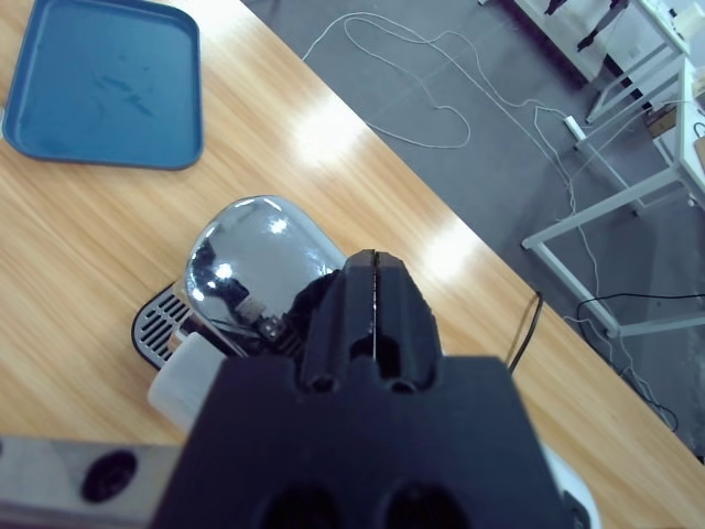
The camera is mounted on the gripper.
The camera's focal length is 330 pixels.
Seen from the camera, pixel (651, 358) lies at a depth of 74 inches.
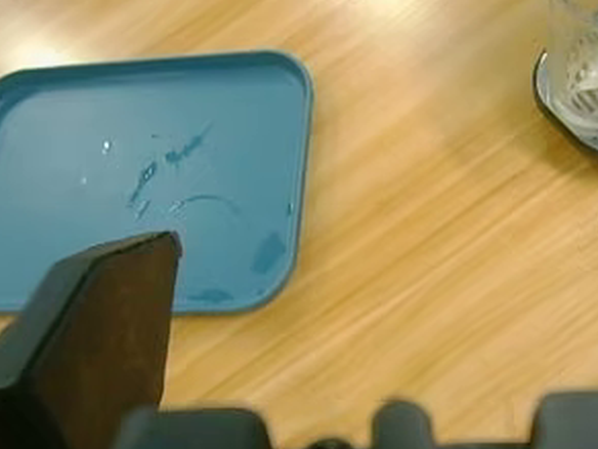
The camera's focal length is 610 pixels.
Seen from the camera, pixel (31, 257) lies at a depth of 16 inches.
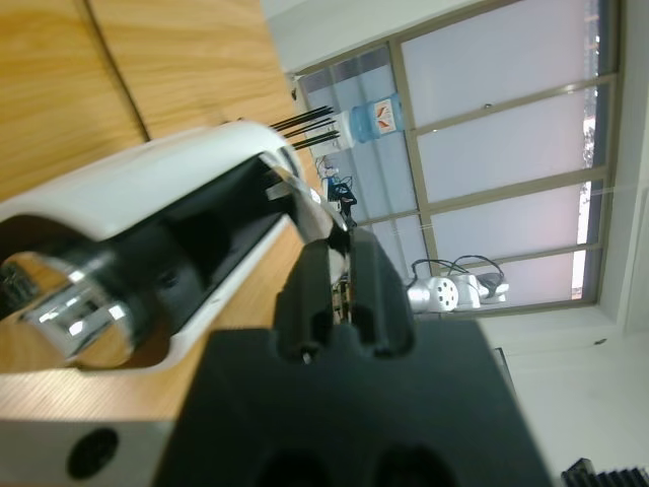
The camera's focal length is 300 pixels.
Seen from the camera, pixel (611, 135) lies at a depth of 78 inches.
